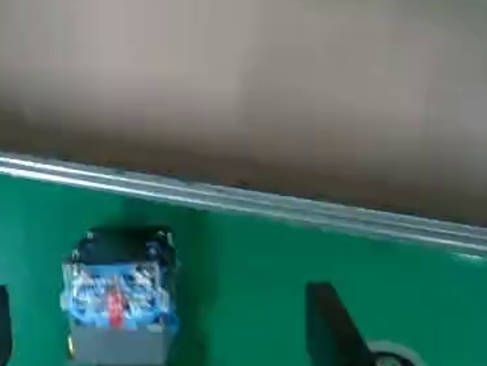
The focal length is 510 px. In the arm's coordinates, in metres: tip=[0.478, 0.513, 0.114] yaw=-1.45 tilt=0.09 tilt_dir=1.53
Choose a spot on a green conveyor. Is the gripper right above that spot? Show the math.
Green conveyor: pixel (294, 291)
Where the gripper would land: (179, 235)
Error right in the picture ≈ 0.046 m
Error up in the picture ≈ -0.023 m
Picture right, in the arm's axes = (cos(yaw), sin(yaw)) = (cos(-1.45), sin(-1.45)) = (0.121, -0.993)
Picture up, in the arm's axes = (-sin(yaw), cos(yaw)) = (0.993, 0.121)
Move = error right × picture right + error up × picture up = 0.046 × (0.121, -0.993) + (-0.023) × (0.993, 0.121) = (-0.017, -0.048) m
Target = tip + move = (0.478, 0.513) + (-0.017, -0.048) = (0.461, 0.465) m
Distance to move = √((-0.017)² + (-0.048)²) = 0.051 m
Lined up (within 0.02 m)? 0.051 ≥ 0.02, so no
